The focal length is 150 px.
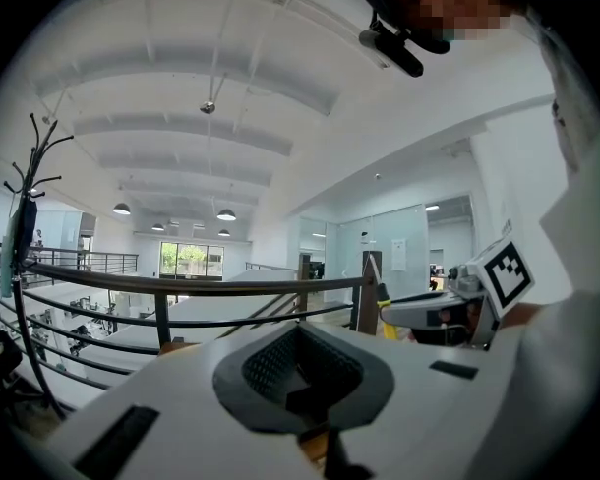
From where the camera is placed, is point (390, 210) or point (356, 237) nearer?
point (390, 210)

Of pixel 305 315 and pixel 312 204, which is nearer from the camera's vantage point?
pixel 305 315

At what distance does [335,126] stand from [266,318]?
2.642 metres

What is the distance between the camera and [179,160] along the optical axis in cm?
334.4

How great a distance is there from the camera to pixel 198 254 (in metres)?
5.547

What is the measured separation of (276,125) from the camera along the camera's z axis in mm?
2690

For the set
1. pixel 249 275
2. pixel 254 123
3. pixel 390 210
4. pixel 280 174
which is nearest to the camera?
pixel 249 275

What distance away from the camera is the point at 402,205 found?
2.873m

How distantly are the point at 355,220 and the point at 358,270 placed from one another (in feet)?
4.519

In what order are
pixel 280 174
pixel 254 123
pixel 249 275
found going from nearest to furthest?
1. pixel 249 275
2. pixel 254 123
3. pixel 280 174

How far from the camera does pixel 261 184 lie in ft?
15.116

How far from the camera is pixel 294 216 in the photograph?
3973 mm

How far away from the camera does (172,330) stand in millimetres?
1643

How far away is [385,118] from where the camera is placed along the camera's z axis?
1.245 metres

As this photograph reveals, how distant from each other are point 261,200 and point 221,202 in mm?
1660

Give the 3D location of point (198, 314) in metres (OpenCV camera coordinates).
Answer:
(-1.550, 1.120, 1.843)

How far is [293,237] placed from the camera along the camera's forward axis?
12.759 feet

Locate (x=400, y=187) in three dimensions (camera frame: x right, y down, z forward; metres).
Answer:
(2.235, -1.189, 2.872)

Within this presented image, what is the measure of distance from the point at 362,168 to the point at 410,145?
57.1cm

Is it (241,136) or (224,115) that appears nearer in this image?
(224,115)

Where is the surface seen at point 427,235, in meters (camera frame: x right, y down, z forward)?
(2.548, -0.113, 2.462)

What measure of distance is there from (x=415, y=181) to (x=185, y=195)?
6804 millimetres

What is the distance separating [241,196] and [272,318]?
5.499m
